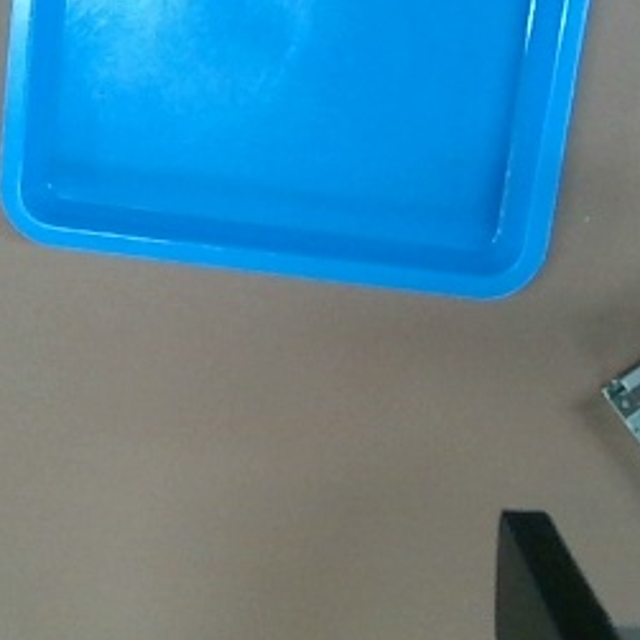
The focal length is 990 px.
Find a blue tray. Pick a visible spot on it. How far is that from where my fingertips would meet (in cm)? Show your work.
Where the fingertips would meet: pixel (206, 565), depth ≈ 16.4 cm
Blue tray: pixel (297, 34), depth ≈ 60.3 cm
Ahead = object depth - fingertip depth = 60.3 - 16.4 = 43.9 cm
Right of the fingertips ≈ 2.8 cm
Down from the fingertips ≈ -15.8 cm
Total distance = √(ahead² + right² + down²) = √(43.9² + 2.8² + (-15.8)²) = 46.7 cm
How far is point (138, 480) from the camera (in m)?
0.654
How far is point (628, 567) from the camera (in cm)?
66.2
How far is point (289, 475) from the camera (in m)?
0.653
